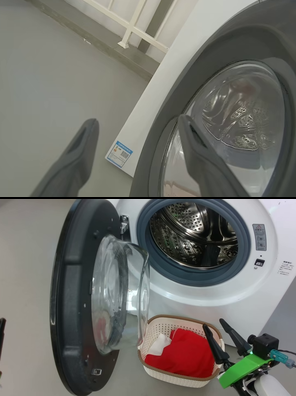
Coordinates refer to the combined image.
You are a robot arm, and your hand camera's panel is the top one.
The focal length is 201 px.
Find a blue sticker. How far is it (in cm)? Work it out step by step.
Position in the image: (120, 153)
Edges: (110, 148), (127, 160)
Apparent size = √((127 − 110)² + (160 − 148)²) = 21 px
Actual size ≈ 6.8 cm
Distance from the camera = focal length × actual size ÷ apparent size = 201 × 6.8 ÷ 21 = 65.1 cm
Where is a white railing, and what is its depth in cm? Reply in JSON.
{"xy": [139, 8], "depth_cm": 112.9}
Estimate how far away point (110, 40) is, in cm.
125.7
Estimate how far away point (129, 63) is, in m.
1.202
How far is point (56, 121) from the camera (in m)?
0.722
